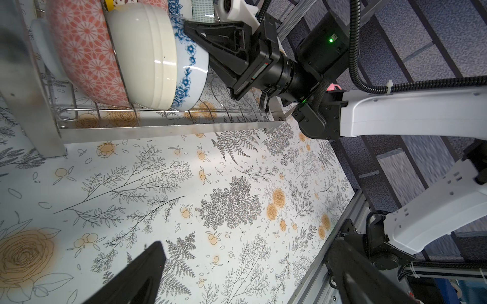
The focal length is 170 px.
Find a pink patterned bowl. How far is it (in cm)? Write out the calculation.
Pixel: (78, 27)
Edge pixels: (61, 61), (113, 47)
Apparent span = √((113 - 61)² + (61 - 47)²) = 54 px
True span ≈ 4.6 cm
Distance = focal length · true span / apparent span = 170 · 4.6 / 54 = 14.5 cm
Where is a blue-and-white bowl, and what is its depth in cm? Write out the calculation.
Pixel: (191, 55)
Edge pixels: (177, 63), (208, 62)
Apparent span = √((208 - 177)² + (63 - 62)²) = 31 px
True span ≈ 3.7 cm
Distance = focal length · true span / apparent span = 170 · 3.7 / 31 = 20.3 cm
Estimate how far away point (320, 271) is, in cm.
38.8
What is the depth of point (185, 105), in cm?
22.7
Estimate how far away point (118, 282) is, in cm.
6.8
